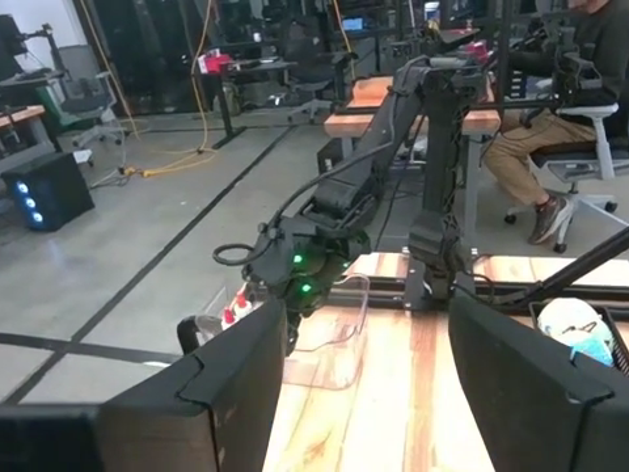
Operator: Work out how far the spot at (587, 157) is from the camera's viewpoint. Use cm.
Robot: 183.9 centimeters
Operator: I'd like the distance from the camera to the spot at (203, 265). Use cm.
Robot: 274.8 centimeters
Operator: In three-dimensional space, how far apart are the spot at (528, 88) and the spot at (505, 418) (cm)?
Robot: 227.9 centimeters
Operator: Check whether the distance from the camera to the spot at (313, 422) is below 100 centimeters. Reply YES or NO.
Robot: YES
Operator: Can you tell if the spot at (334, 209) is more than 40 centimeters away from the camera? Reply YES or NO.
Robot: YES
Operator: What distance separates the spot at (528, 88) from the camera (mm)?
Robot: 1989 millimeters
